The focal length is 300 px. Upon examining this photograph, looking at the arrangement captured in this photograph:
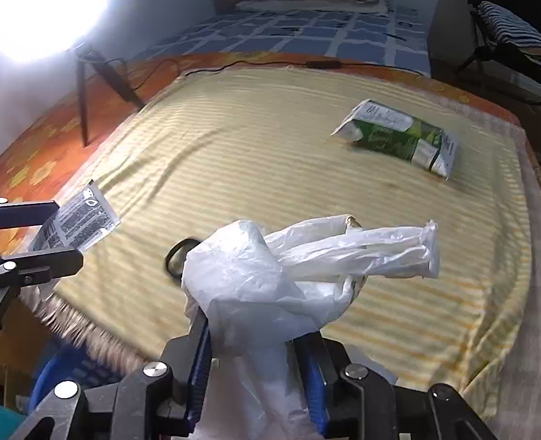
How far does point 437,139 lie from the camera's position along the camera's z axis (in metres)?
0.303

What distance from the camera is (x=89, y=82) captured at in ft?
2.471

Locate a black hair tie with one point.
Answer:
(178, 259)

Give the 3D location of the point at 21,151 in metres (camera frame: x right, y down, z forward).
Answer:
(-0.609, -0.181, 0.535)

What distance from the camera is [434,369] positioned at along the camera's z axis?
0.181 metres

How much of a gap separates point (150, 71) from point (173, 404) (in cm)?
79.0

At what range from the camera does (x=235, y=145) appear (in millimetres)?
361

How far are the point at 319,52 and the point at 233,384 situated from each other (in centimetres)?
75.5

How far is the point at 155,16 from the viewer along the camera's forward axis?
3.171 feet

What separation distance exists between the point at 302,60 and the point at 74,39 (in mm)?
443

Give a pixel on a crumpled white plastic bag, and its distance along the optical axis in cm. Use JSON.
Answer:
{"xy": [273, 286], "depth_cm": 9.8}

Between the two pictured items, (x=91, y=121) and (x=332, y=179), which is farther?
(x=91, y=121)

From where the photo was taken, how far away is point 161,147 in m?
0.380

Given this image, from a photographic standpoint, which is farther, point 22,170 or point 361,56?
point 361,56

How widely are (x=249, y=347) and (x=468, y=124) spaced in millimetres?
459

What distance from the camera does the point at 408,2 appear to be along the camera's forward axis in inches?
48.04

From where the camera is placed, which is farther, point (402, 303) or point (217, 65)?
point (217, 65)

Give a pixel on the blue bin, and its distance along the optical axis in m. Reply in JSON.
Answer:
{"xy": [54, 374], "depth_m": 0.253}

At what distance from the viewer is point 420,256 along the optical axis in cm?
9.9

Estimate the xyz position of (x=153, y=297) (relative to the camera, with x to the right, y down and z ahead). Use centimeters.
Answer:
(-10.2, 6.7, 24.2)
